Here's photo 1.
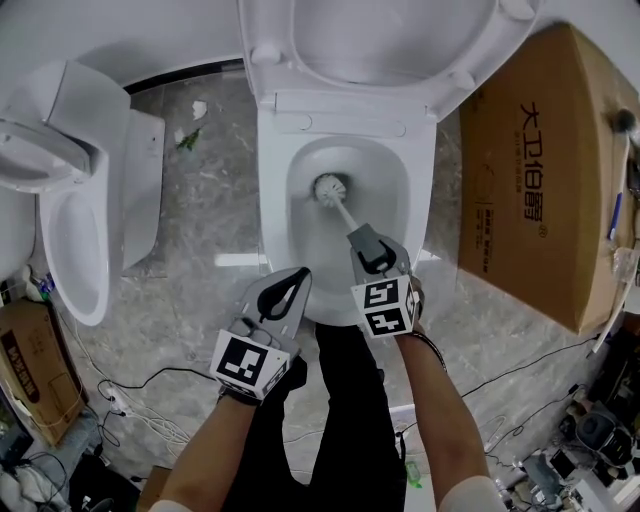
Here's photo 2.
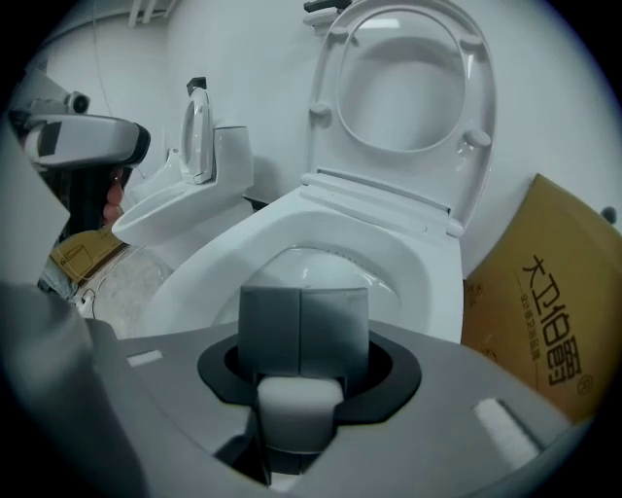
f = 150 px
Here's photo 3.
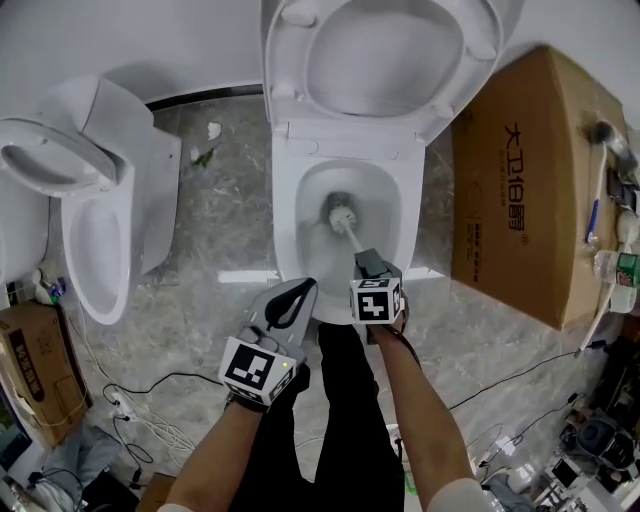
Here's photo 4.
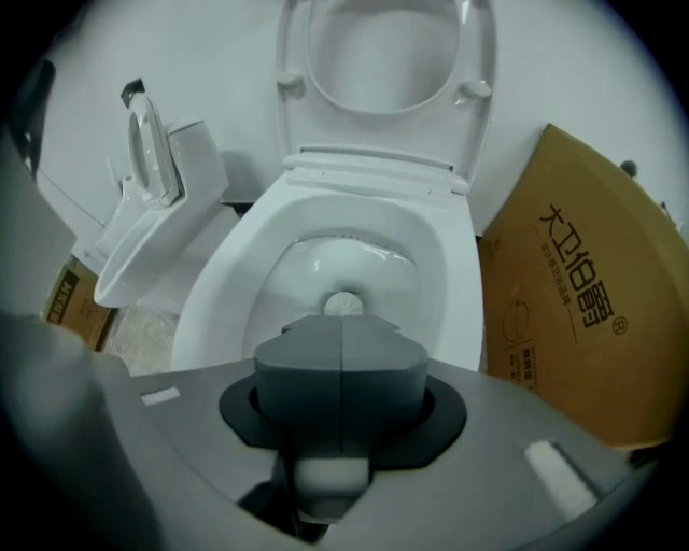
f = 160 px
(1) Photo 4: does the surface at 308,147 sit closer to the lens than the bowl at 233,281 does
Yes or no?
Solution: no
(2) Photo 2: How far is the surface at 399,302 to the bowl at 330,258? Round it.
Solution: 18 cm
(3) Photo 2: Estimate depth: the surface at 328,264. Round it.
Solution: 36 cm
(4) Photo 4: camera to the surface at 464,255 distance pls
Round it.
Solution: 18 cm
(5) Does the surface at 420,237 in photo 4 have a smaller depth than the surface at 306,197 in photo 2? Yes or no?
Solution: yes
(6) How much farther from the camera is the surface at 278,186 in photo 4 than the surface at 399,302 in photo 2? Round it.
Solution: 6 cm
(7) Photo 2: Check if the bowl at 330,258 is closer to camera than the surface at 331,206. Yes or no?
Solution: no
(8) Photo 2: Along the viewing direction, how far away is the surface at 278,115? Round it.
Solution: 56 cm
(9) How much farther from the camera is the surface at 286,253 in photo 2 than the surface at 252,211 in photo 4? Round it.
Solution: 7 cm
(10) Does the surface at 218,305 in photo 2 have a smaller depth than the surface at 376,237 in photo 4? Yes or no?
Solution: yes
